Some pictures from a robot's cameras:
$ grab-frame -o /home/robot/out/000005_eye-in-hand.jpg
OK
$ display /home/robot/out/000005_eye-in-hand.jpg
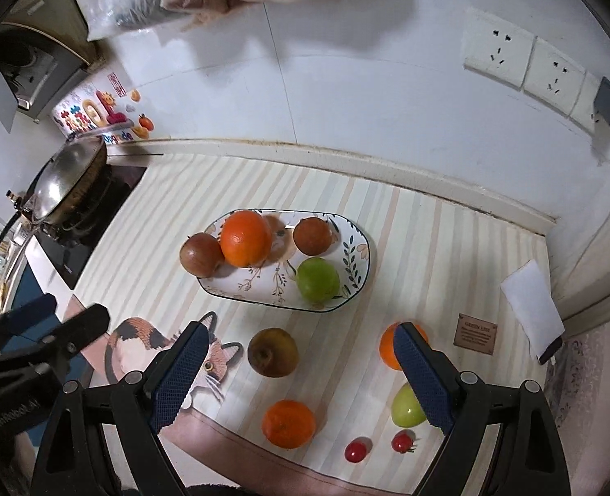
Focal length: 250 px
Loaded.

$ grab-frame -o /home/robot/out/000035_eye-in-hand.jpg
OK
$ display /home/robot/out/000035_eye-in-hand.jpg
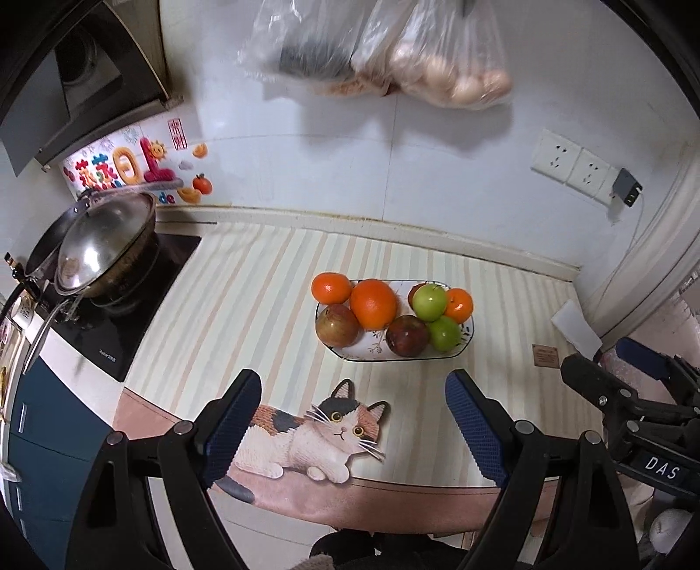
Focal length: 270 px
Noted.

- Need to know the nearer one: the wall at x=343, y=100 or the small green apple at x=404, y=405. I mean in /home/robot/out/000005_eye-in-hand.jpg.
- The small green apple
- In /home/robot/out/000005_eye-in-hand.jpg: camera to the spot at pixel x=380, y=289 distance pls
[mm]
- 355 millimetres
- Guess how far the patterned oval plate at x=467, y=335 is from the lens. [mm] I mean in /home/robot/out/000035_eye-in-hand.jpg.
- 436 millimetres
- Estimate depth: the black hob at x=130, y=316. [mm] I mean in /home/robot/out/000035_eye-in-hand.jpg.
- 453 millimetres
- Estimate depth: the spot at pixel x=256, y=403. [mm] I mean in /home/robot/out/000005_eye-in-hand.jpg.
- 294 millimetres
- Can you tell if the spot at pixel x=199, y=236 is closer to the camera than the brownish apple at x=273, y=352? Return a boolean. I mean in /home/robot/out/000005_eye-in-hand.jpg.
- False
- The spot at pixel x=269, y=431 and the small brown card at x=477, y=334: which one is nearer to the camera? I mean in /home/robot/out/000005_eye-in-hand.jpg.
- The spot at pixel x=269, y=431
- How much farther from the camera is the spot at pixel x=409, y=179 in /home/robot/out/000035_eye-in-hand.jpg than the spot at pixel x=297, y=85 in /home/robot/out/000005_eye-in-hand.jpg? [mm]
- 127 millimetres
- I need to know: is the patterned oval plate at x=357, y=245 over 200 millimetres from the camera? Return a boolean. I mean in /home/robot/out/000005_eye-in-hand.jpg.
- True
